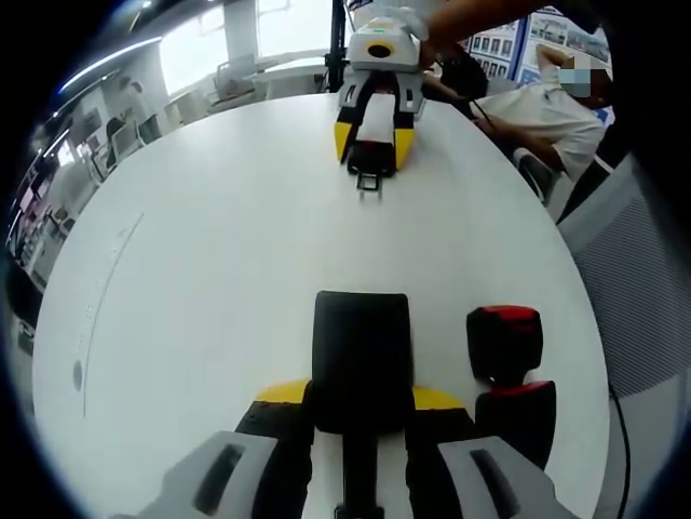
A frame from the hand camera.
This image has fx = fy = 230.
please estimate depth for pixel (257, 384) 124 mm.
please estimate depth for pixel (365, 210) 201 mm.
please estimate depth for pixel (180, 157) 292 mm.
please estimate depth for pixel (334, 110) 358 mm.
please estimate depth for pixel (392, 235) 186 mm.
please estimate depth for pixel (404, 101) 195 mm.
